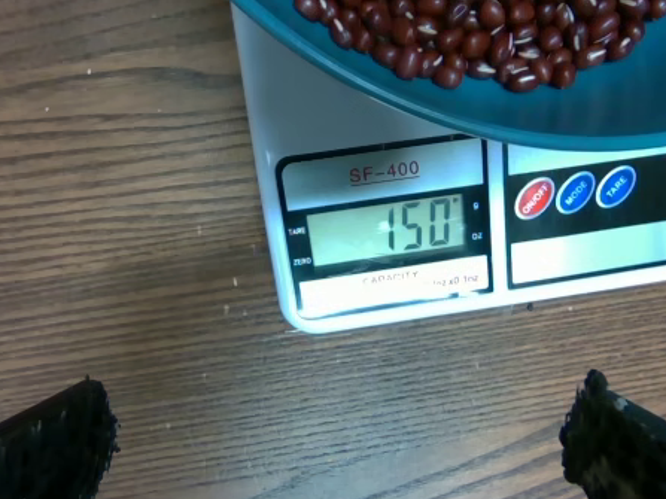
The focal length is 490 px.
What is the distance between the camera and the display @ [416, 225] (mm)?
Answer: 162
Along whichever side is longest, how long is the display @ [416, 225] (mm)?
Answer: 51
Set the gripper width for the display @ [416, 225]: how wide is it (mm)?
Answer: 17
